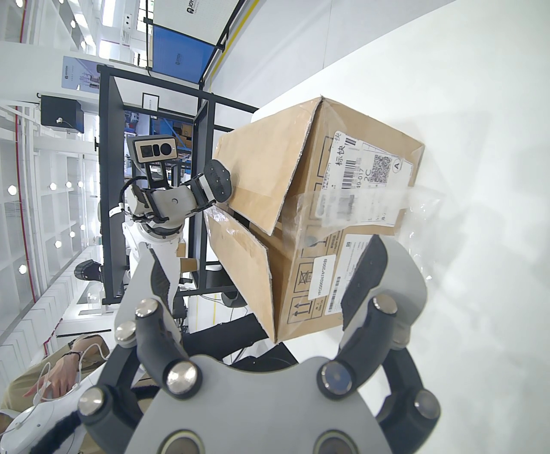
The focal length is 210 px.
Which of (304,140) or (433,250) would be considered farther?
(433,250)

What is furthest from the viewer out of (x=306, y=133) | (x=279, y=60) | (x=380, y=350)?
(x=279, y=60)

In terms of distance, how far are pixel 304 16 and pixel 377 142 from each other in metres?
1.971

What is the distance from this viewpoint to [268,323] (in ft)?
0.726

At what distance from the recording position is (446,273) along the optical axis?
8.83 inches

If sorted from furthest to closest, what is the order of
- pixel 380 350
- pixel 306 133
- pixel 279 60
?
pixel 279 60 > pixel 306 133 > pixel 380 350

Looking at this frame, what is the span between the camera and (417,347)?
0.246m

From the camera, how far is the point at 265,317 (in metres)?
0.225

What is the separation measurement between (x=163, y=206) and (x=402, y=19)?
4.332 ft

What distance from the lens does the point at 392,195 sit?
23.7cm

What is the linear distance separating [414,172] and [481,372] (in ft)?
0.741

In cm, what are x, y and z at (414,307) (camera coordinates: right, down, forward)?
(5.5, 3.1, 7.6)

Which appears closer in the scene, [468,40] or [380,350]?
[380,350]

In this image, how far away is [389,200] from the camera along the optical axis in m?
0.237

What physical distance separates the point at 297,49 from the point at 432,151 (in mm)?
1814

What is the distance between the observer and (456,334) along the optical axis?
213 millimetres

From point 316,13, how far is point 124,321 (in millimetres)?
2029

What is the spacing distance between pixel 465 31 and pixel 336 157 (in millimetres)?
219

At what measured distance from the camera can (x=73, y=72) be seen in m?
2.413

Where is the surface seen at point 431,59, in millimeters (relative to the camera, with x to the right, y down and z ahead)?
(197, -200, 229)

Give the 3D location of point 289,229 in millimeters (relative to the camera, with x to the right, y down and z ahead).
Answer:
(19, 6, 204)

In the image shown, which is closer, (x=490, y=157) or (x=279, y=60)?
(x=490, y=157)

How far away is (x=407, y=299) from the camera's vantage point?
76mm
